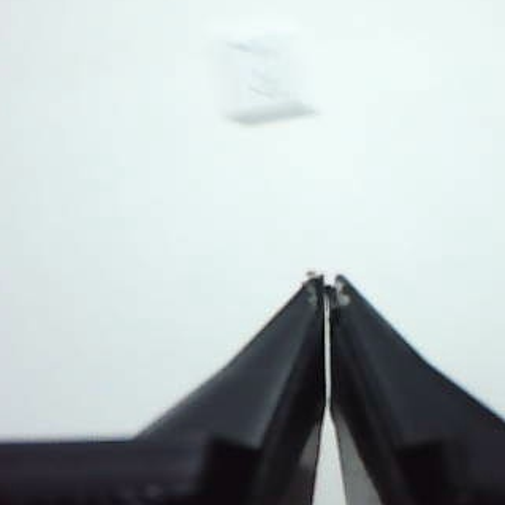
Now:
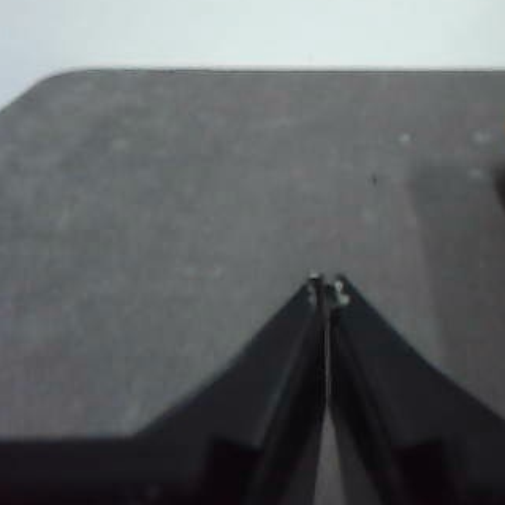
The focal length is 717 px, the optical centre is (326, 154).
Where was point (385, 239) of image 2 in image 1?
out of view
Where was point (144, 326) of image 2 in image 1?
out of view
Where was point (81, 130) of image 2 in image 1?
out of view
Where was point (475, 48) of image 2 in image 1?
hidden
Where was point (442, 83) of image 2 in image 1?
out of view
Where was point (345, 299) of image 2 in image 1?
on the gripper
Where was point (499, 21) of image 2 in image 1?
hidden
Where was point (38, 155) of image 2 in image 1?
out of view
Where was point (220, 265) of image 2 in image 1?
out of view
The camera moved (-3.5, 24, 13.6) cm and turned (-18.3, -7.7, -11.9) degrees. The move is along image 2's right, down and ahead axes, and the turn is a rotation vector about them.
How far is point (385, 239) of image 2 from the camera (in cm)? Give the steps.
In image 1: out of view, so can't triangulate
Depth ≈ 43.7 cm
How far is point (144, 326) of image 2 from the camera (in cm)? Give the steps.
In image 1: out of view, so can't triangulate
Depth ≈ 35.9 cm
